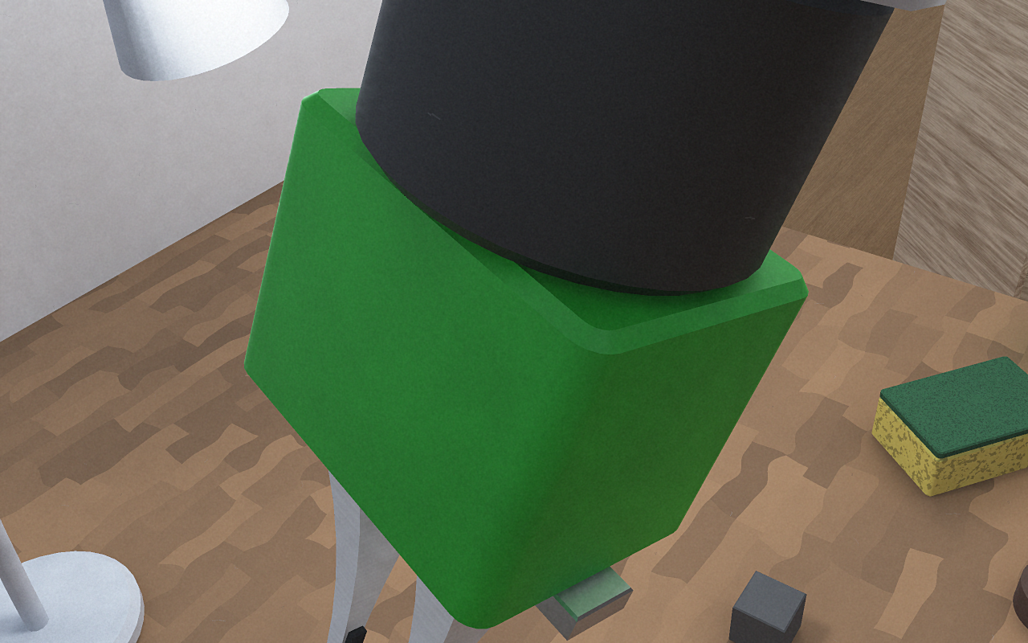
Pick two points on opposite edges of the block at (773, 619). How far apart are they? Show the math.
Actual span ≈ 3.7 cm
Endpoints: (736, 602), (798, 630)
Span in the image = √((798 - 736)² + (630 - 602)²) = 68 px
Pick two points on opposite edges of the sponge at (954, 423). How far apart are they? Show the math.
Actual span ≈ 7.6 cm
Endpoints: (941, 373), (971, 483)
Span in the image = √((971 - 941)² + (483 - 373)²) = 114 px
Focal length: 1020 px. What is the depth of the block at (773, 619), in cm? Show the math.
Distance from the camera = focal length · actual span / span in the image = 1020 · 3.7 / 68 = 55.5 cm
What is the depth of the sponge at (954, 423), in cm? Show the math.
Distance from the camera = focal length · actual span / span in the image = 1020 · 7.6 / 114 = 68.0 cm
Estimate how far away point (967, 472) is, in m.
0.655
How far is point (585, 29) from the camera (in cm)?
12.3
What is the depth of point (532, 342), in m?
0.140
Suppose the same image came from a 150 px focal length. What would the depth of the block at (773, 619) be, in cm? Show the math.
Distance from the camera = focal length · actual span / span in the image = 150 · 3.7 / 68 = 8.2 cm
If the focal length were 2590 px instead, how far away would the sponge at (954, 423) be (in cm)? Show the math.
Distance from the camera = focal length · actual span / span in the image = 2590 · 7.6 / 114 = 172.7 cm
